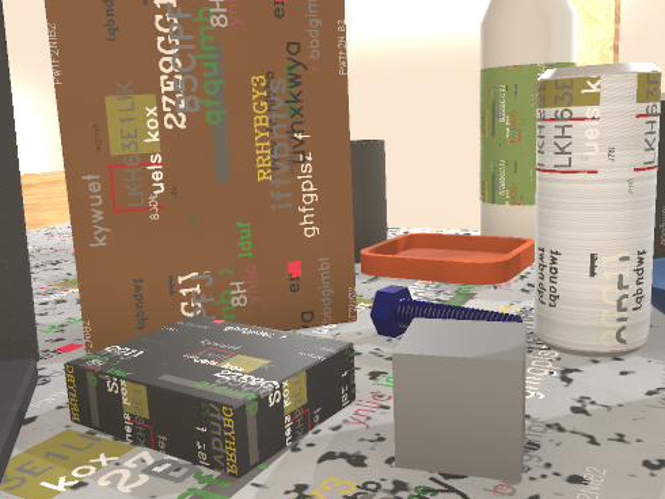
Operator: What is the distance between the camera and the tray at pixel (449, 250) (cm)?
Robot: 59 cm
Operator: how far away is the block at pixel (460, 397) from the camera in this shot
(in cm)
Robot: 22 cm
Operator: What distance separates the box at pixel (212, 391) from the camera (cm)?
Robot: 24 cm
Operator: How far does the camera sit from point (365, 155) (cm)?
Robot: 55 cm
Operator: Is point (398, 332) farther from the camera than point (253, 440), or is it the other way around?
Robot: Point (398, 332)
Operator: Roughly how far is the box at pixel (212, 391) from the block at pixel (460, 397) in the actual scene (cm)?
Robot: 8 cm
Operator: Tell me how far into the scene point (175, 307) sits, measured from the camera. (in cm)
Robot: 37 cm
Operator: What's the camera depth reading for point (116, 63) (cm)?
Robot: 34 cm
